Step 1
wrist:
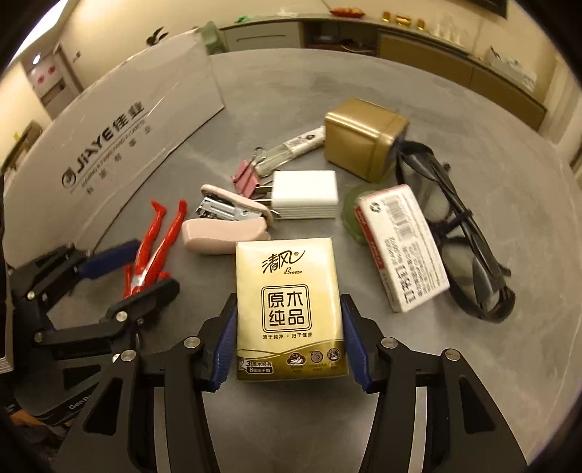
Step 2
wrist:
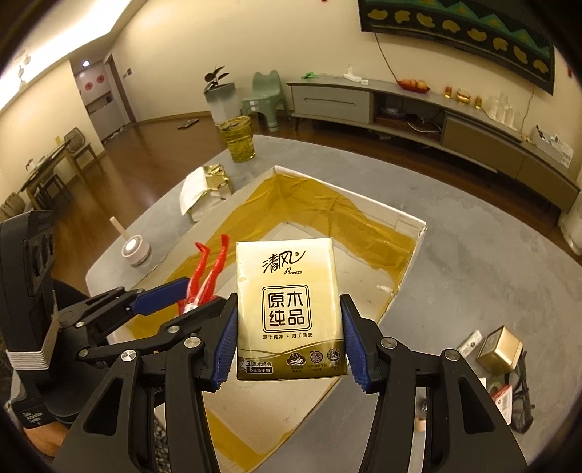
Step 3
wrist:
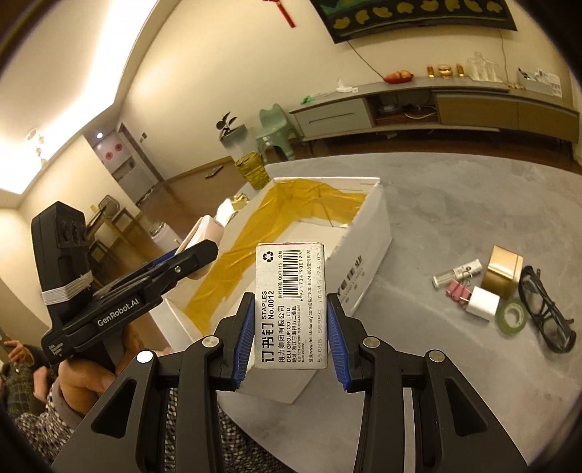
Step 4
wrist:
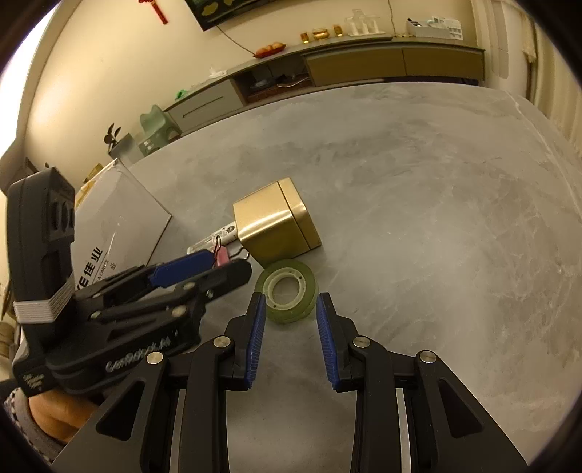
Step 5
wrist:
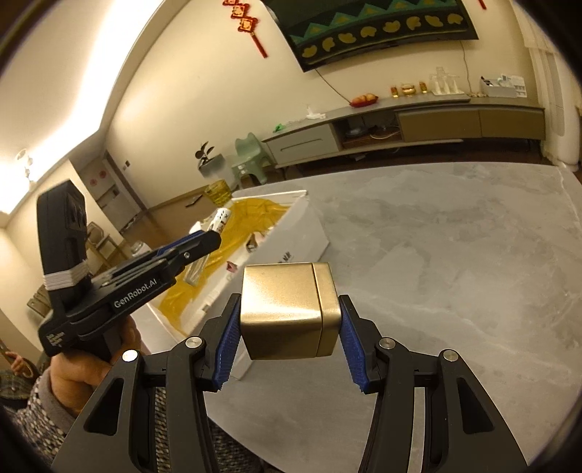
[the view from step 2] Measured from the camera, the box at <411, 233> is 0.225 m away.
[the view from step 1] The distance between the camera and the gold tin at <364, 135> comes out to 0.119 m.
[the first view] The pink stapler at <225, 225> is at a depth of 0.125 m.
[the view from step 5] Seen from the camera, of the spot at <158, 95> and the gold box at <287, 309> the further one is the spot at <158, 95>.
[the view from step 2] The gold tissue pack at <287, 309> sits 0.101 m from the camera.
